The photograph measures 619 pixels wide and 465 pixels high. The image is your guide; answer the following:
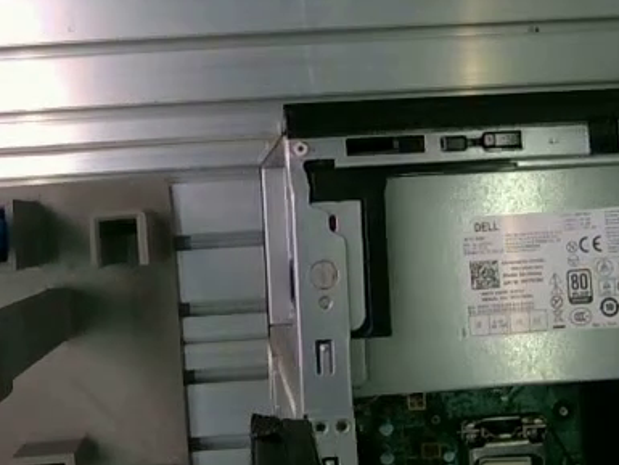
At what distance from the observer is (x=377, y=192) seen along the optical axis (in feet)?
0.707

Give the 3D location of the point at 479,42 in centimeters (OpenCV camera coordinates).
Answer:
(10.4, -11.7, 39.4)

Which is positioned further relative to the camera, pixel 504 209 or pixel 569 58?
pixel 569 58

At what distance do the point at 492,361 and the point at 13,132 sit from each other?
0.291m

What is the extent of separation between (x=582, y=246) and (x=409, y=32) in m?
0.202

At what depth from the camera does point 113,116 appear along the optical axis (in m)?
0.368

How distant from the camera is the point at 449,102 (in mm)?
218

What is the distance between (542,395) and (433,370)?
18.5 cm

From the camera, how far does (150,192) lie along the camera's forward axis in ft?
1.207

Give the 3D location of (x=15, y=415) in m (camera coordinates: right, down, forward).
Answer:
(-0.171, 0.107, 0.359)

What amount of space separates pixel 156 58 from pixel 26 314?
0.556 ft

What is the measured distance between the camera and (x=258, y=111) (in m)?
0.378

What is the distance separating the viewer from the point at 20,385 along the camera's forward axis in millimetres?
359

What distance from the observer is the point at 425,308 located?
0.229 meters

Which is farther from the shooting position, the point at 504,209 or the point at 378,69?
the point at 378,69

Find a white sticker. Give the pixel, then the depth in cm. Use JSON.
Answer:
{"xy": [576, 277], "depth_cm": 23.6}

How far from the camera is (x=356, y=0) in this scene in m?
0.384

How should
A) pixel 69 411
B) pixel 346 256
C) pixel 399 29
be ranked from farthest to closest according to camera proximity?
pixel 399 29, pixel 69 411, pixel 346 256
